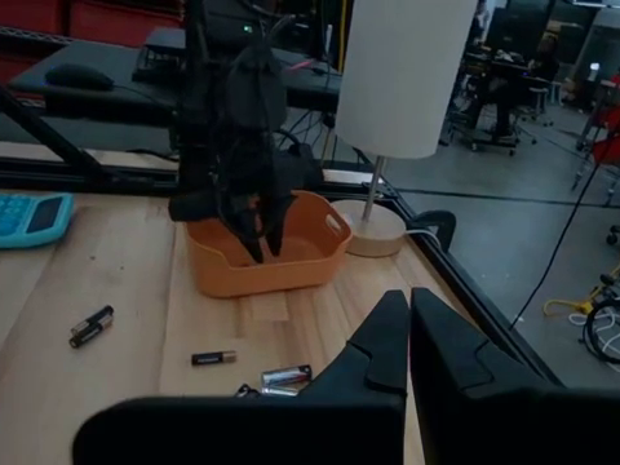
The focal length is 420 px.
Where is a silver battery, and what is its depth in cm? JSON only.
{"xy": [293, 375], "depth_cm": 41.7}
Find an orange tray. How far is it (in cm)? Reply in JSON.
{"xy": [230, 277], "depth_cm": 49.4}
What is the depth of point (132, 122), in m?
0.90
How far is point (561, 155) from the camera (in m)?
5.12
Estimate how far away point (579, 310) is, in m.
2.20
